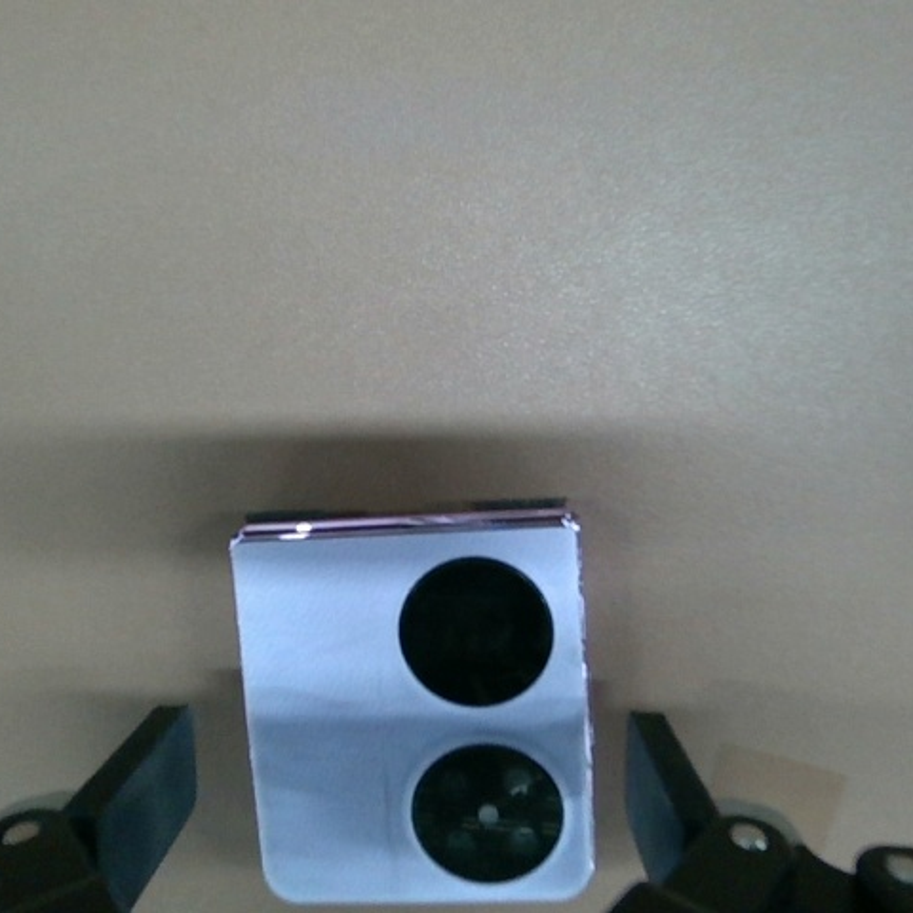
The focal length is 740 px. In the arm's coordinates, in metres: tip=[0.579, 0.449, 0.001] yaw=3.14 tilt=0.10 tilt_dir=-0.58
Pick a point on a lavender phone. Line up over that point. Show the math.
Lavender phone: at (411, 708)
Going straight down, the gripper lands at: (416, 727)
Gap right in the image ≈ 0.000 m
Gap up in the image ≈ 0.008 m
Image right, in the arm's axes = (cos(yaw), sin(yaw)) = (cos(3.14), sin(3.14)) = (-1.000, 0.002)
Image up, in the arm's axes = (-sin(yaw), cos(yaw)) = (-0.002, -1.000)
Move = gap right × image right + gap up × image up = 0.000 × (-1.000, 0.002) + 0.008 × (-0.002, -1.000) = (0.000, -0.008) m
Target = tip + move = (0.579, 0.449) + (0.000, -0.008) = (0.579, 0.441) m
Distance to move = √(0.000² + (-0.008)²) = 0.008 m
Lined up to begin with (within 0.02 m)? 0.008 < 0.02, so yes
